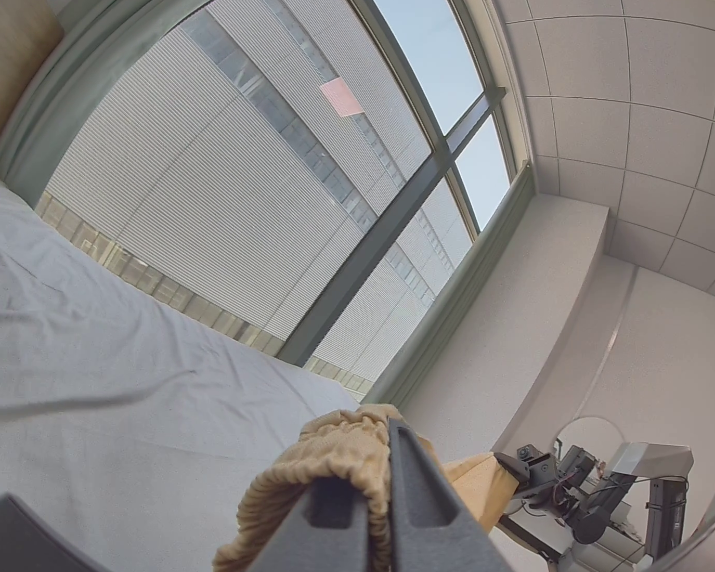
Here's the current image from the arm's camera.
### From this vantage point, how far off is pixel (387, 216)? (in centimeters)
157.8 cm or so.

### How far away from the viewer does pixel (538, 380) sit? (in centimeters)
Pixel (538, 380) sits about 176.5 cm away.

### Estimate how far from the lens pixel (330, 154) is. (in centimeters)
Depth: 127.0 cm.

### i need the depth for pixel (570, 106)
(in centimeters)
Depth: 142.7 cm.

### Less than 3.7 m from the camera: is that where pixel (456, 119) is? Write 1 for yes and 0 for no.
1

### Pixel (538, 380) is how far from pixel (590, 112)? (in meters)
Estimated: 2.098 m.

